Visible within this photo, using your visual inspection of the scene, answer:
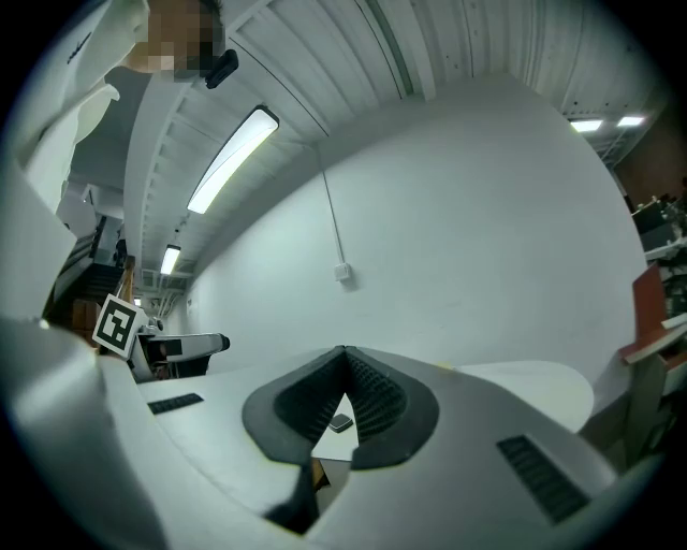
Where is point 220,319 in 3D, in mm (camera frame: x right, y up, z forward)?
(-1671, -643, 1772)

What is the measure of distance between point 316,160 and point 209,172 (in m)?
0.871

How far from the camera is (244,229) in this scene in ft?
5.505

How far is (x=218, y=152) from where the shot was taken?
31.39 inches

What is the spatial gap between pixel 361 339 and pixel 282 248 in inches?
36.49

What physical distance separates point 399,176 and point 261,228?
52.56 inches

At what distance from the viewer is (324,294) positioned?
1012mm

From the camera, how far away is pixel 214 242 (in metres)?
2.215

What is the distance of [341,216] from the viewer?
102.8 cm

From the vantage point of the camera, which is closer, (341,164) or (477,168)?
(477,168)

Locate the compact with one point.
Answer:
(339, 422)

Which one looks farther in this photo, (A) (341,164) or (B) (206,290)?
(B) (206,290)

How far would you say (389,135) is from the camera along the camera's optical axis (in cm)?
93.6

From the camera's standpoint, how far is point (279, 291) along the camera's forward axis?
4.023ft

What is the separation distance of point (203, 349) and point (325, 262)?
2.827ft

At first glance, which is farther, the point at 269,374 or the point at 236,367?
the point at 236,367

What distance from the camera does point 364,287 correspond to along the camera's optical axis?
89.2 cm

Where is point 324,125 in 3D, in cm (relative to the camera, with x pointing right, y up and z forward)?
(-19.9, 126.9, 112.7)
